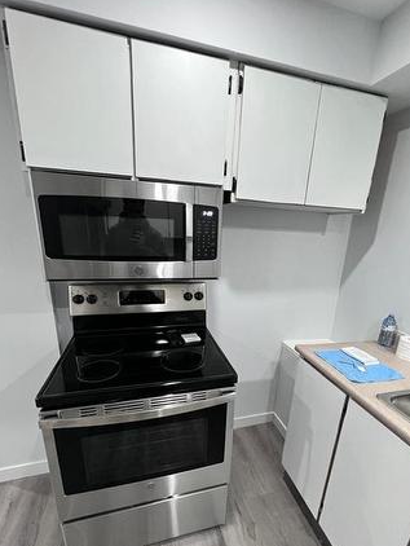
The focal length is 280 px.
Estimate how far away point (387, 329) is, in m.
1.570
